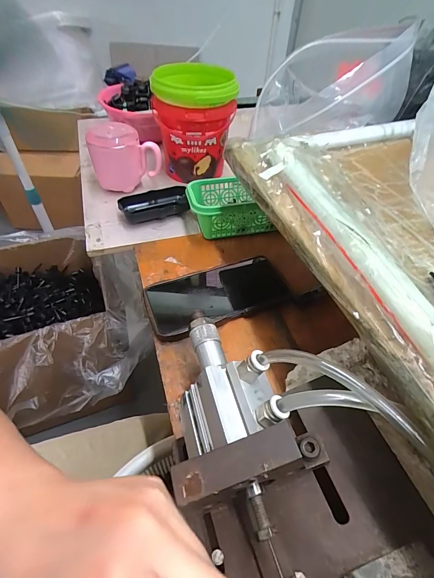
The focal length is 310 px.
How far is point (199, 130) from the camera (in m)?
0.467
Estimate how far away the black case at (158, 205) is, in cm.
48.2
